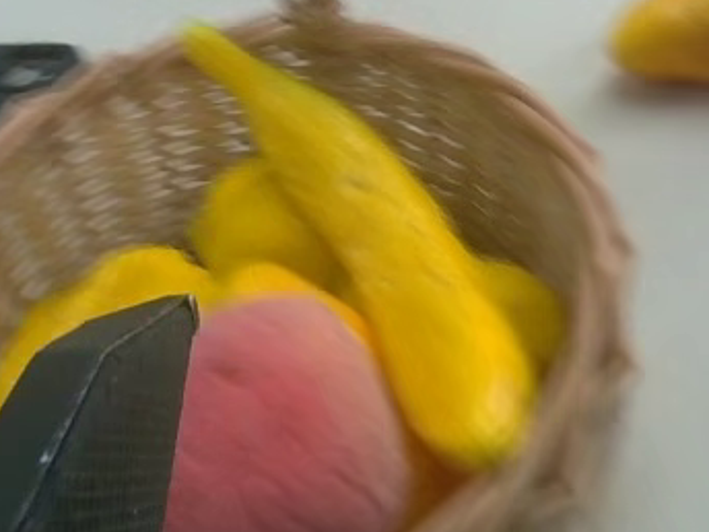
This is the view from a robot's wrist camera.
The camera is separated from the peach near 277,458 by 15.9 centimeters.
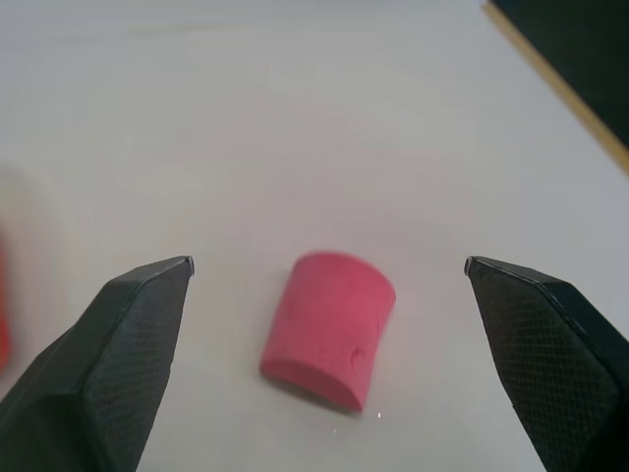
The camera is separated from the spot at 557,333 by 6.6 centimeters.
